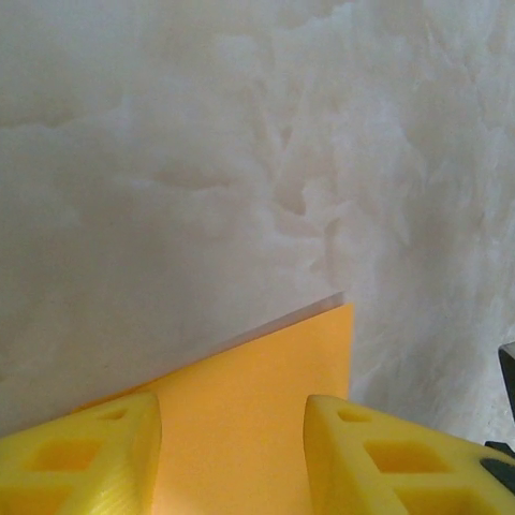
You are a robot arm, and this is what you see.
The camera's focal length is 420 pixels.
> Suppose you drive the end effector forward by 1.7 inches. Would you still come up short of the paper at pixel (256, 397)?
[A] No
[B] Yes
[A] No
> How far should you strafe to line up with the paper at pixel (256, 397)?
0.3 inches right.
